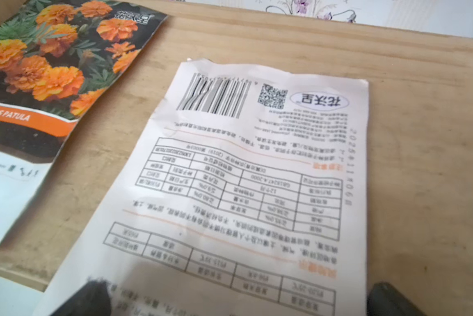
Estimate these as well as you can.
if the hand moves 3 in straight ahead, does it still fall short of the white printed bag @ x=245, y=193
No.
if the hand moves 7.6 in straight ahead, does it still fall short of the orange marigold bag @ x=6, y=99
No.
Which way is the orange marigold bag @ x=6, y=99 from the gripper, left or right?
Going by the photo, left.
